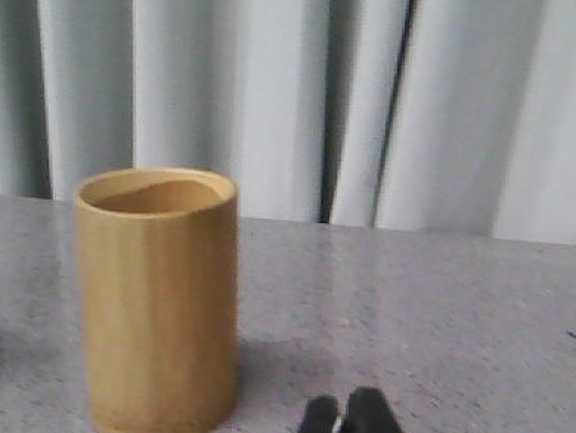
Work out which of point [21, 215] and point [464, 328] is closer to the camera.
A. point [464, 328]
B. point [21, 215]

A

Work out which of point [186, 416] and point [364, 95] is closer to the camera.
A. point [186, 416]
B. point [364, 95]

A

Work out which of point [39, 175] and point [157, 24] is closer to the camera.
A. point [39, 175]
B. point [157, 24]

B

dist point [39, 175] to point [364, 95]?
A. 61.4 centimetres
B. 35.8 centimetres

B

